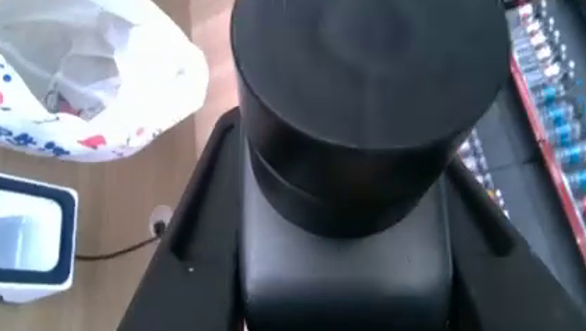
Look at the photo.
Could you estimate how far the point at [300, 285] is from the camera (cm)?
Depth: 7.8 centimeters.

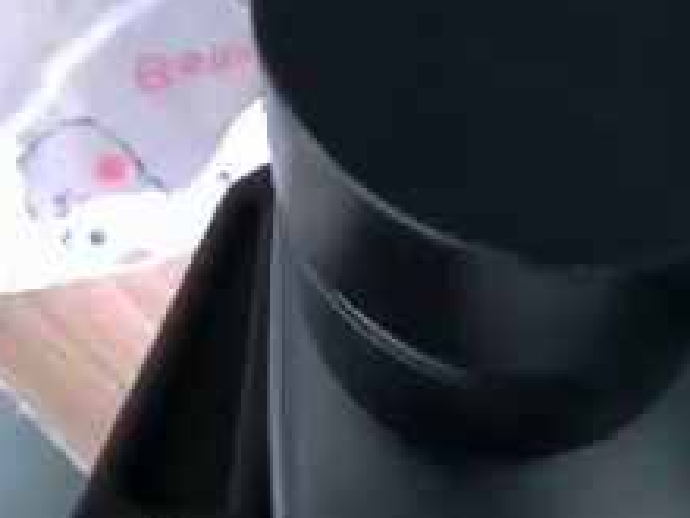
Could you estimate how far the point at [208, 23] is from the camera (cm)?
Depth: 46.9 centimeters.

